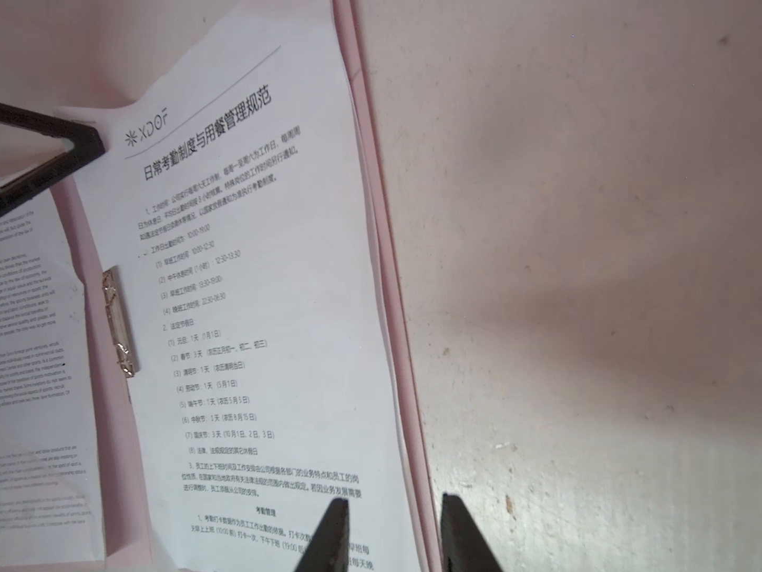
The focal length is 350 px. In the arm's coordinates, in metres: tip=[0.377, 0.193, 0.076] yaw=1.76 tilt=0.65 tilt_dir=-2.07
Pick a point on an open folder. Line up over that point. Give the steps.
Open folder: at (93, 350)
Where the gripper would land: (463, 433)
Error right in the picture: about -0.330 m
Error up in the picture: about 0.007 m
Picture right, in the arm's axes = (cos(yaw), sin(yaw)) = (cos(1.76), sin(1.76)) = (-0.188, 0.982)
Picture up, in the arm's axes = (-sin(yaw), cos(yaw)) = (-0.982, -0.188)
Move = error right * picture right + error up * picture up = -0.330 * (-0.188, 0.982) + 0.007 * (-0.982, -0.188) = (0.055, -0.325) m
Goal = tip + move = (0.377, 0.193) + (0.055, -0.325) = (0.432, -0.132) m
Distance to move = sqrt(0.055^2 + (-0.325)^2) = 0.330 m
Lined up already (within 0.02 m)? 0.330 >= 0.02, so no
